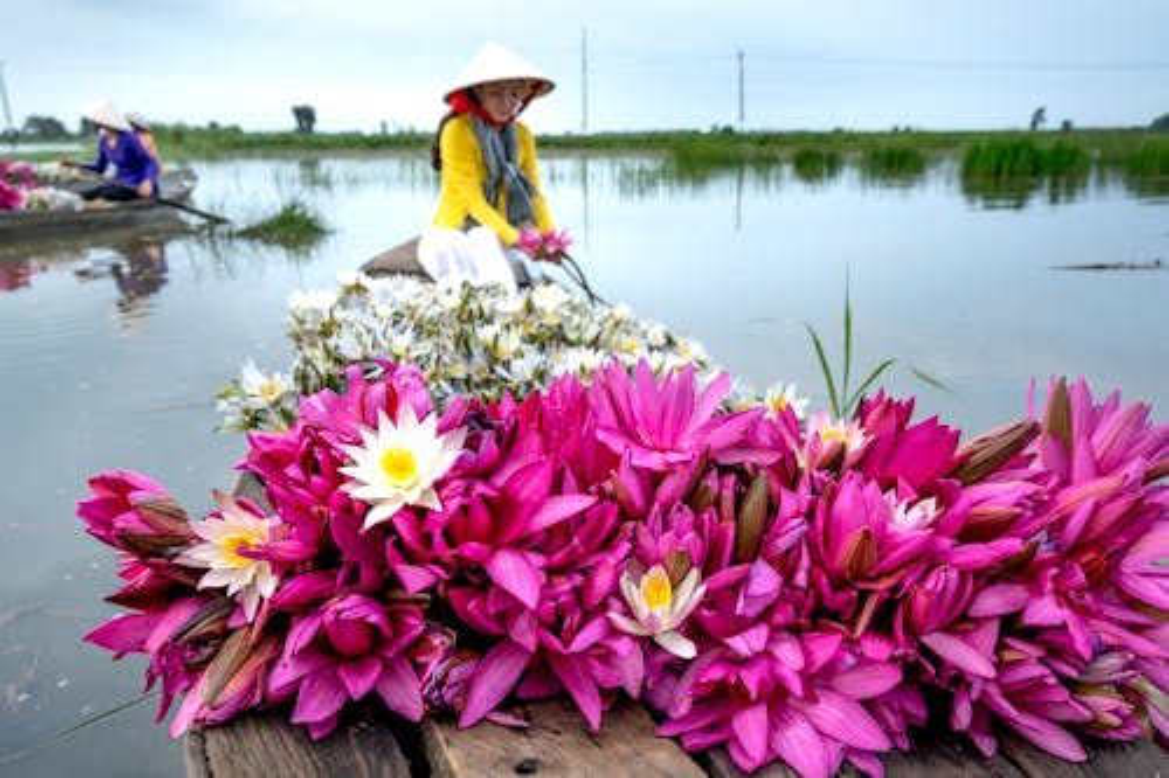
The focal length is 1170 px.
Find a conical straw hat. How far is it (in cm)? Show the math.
Pixel: (496, 71)
Edges: (454, 78), (548, 78)
Apparent span = 548 − 454 = 94 px
Actual span ≈ 35.0 cm
Depth = focal length × actual span ÷ apparent span = 1170 × 35.0 ÷ 94 = 435.6 cm
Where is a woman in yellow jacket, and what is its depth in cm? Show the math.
Pixel: (489, 176)
Edges: (480, 283), (499, 45)
Apparent span = √((499 − 480)² + (283 − 45)²) = 239 px
Actual span ≈ 96.4 cm
Depth = focal length × actual span ÷ apparent span = 1170 × 96.4 ÷ 239 = 471.9 cm
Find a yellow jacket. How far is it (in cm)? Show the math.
Pixel: (475, 176)
Edges: (443, 129), (541, 230)
Apparent span = √((541 − 443)² + (230 − 129)²) = 141 px
Actual span ≈ 56.9 cm
Depth = focal length × actual span ÷ apparent span = 1170 × 56.9 ÷ 141 = 472.1 cm
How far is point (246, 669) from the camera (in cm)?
197.0
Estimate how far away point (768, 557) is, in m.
2.01
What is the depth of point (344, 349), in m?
3.05
